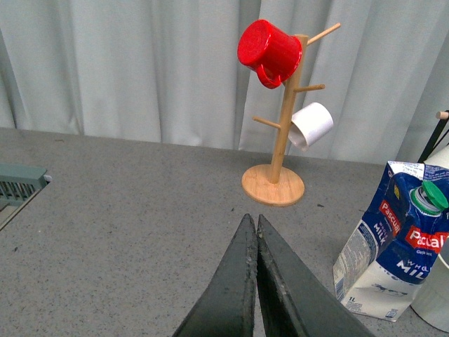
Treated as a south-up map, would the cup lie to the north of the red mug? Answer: yes
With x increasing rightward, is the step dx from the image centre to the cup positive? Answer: yes
